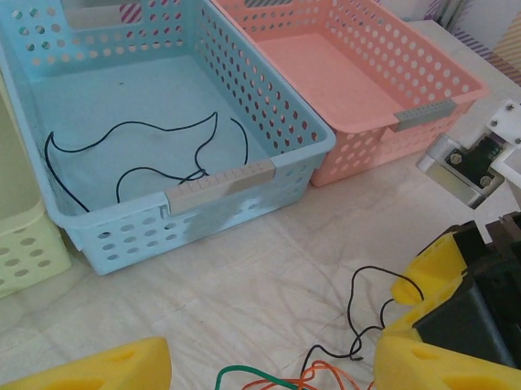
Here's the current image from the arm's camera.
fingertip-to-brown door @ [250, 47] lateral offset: not found
